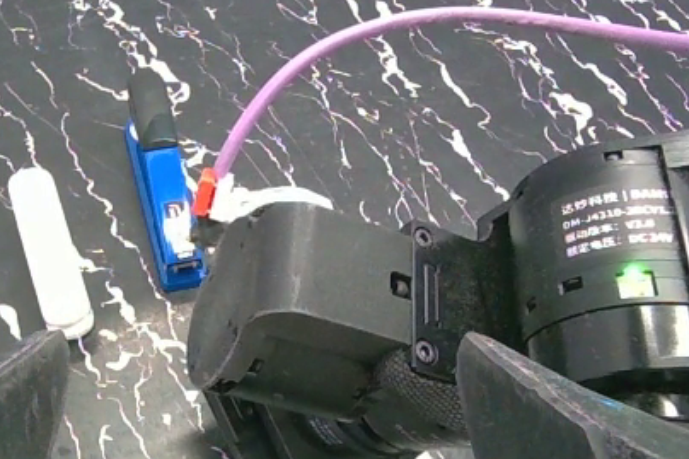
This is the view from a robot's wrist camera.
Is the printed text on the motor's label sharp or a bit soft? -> A bit soft
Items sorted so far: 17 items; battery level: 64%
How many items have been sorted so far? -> 17 items
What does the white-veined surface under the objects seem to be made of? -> It looks like marble, or a material printed to look like it.
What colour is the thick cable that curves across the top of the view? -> Light purple
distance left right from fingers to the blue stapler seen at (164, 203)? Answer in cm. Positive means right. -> -6.8
